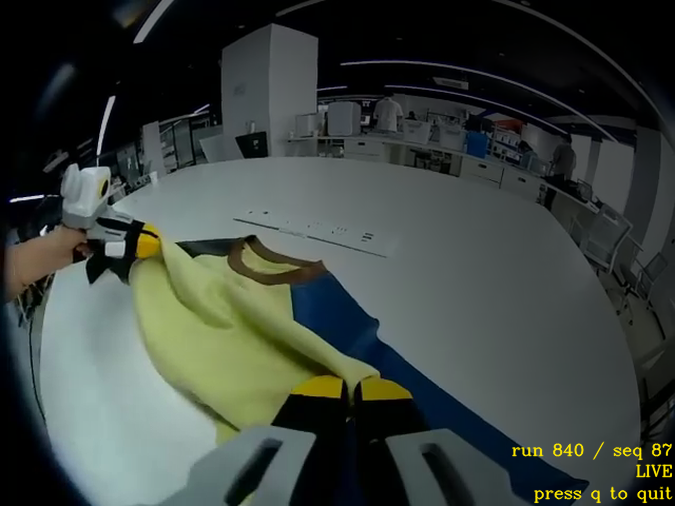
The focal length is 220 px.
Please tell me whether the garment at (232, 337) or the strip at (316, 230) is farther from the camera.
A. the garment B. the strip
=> B
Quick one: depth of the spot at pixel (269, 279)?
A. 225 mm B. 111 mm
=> A
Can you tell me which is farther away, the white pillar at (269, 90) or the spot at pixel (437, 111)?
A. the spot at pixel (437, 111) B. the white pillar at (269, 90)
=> A
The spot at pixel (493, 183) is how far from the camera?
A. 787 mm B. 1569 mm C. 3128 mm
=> B
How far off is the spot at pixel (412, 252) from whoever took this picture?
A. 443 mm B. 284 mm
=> B
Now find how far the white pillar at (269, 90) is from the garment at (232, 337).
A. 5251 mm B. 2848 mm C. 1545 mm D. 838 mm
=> B
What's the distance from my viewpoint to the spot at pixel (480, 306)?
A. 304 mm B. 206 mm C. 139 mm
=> B
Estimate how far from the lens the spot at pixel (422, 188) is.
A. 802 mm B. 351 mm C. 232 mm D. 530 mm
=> D
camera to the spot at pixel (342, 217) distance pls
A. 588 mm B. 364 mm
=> B
